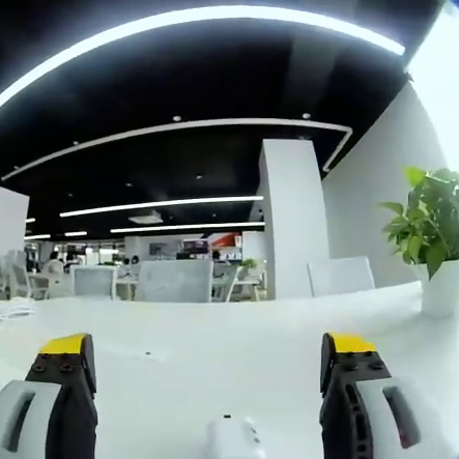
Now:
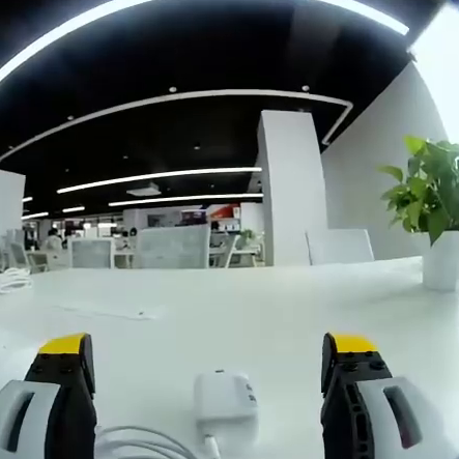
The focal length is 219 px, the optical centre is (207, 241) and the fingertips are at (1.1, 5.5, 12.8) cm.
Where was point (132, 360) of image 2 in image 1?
[141, 402]
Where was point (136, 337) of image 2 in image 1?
[143, 378]
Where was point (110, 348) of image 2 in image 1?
[118, 389]
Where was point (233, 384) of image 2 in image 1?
[241, 428]
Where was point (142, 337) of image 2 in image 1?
[149, 378]
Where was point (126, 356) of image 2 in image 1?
[135, 398]
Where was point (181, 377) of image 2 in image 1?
[191, 419]
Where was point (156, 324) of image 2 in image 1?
[163, 366]
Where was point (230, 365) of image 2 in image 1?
[237, 407]
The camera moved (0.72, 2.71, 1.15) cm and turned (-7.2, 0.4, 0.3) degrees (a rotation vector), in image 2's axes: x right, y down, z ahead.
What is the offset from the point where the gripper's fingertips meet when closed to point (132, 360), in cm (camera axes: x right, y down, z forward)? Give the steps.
Same point in image 1: (141, 402)
Lens distortion: too large to triangulate
Depth ≈ 19.3 cm
Right of the camera ≈ -7.8 cm
Down from the camera ≈ 12.2 cm
Offset = (right, down, depth) − fingertips = (-7.8, 12.2, 19.3) − (1.1, 5.5, 12.8) = (-8.9, 6.7, 6.5) cm
Between the fingers? no
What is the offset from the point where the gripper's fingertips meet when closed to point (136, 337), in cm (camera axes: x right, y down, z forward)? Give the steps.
Same point in image 1: (143, 378)
Lens distortion: too large to triangulate
Depth ≈ 25.2 cm
Right of the camera ≈ -9.2 cm
Down from the camera ≈ 12.3 cm
Offset = (right, down, depth) − fingertips = (-9.2, 12.3, 25.2) − (1.1, 5.5, 12.8) = (-10.3, 6.8, 12.4) cm
Between the fingers? no
